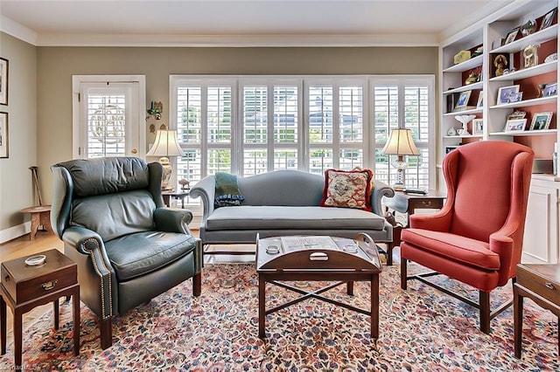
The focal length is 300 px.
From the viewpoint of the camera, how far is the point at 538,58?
9.78 feet

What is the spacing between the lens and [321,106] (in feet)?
13.8

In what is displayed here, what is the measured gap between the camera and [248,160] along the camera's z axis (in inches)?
167

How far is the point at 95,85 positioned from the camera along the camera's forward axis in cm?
416

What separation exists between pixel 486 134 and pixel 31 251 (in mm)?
5308

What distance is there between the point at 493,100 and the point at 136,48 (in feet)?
14.9

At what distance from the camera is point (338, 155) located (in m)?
4.25

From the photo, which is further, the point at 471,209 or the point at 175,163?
the point at 175,163

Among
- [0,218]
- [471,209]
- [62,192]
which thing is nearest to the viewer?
[62,192]

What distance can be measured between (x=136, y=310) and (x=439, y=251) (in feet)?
7.14

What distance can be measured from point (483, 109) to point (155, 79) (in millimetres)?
4176

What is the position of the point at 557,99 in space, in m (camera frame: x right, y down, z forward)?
(2.47, -0.77, 2.67)

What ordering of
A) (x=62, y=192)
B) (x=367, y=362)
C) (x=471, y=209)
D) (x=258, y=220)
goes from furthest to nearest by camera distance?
(x=258, y=220) → (x=471, y=209) → (x=62, y=192) → (x=367, y=362)

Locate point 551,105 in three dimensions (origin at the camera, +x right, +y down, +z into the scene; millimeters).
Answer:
(2670, -795, 2949)

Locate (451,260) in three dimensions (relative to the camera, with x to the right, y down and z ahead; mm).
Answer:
(1167, 510, 2047)

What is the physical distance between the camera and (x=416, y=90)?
13.9 feet

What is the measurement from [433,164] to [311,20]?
101 inches

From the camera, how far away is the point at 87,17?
11.7ft

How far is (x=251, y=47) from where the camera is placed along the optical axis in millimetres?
4156

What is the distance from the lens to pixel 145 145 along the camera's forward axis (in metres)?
4.21

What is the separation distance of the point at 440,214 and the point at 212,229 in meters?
2.06

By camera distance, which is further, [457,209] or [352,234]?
[352,234]

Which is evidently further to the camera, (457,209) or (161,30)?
(161,30)
